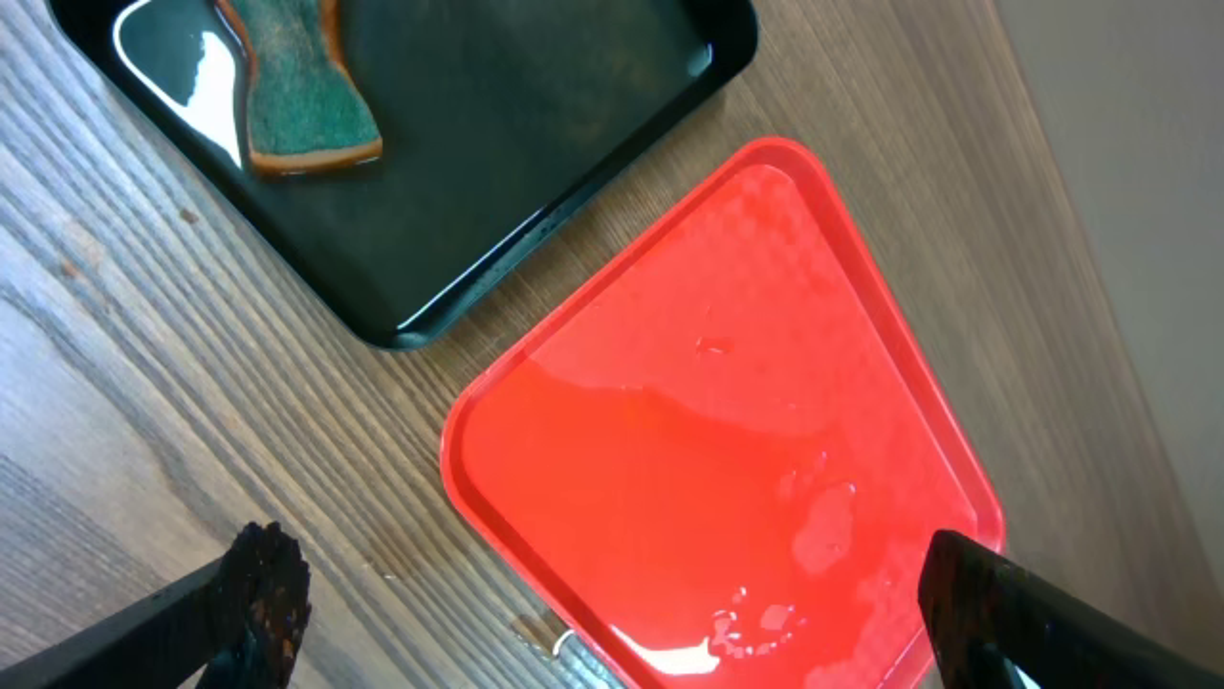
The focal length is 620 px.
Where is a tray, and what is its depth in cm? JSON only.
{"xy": [712, 469], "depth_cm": 38.9}
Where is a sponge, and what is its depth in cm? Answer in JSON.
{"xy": [312, 131], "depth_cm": 25.5}
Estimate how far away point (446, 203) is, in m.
0.307
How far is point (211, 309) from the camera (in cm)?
27.2
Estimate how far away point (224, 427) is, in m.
0.278
